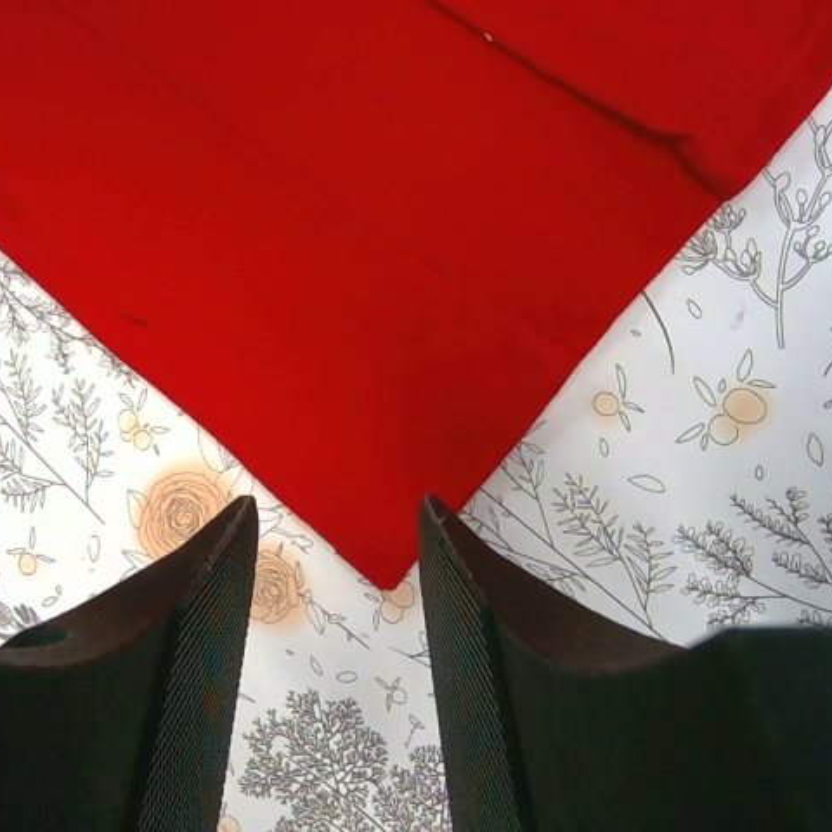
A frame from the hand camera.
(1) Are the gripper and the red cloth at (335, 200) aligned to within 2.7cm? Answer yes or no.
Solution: yes
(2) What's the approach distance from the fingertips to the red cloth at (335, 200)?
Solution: Still 5.7in.
